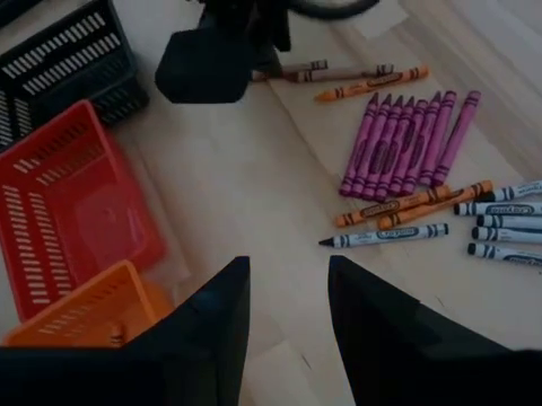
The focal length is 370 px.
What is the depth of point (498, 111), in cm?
27.8
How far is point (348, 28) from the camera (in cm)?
33.4
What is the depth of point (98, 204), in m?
0.342
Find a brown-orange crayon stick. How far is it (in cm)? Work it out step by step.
Pixel: (468, 193)
Edge pixels: (378, 225), (491, 184)
Apparent size = sqrt((491 - 378)^2 + (225 - 184)^2) = 120 px
True size: about 8.4 cm
Depth = focal length * true size / apparent size = 370 * 8.4 / 120 = 25.9 cm
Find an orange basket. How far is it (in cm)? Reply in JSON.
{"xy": [115, 306], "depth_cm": 28.8}
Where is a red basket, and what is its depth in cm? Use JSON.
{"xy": [73, 219], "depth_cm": 34.4}
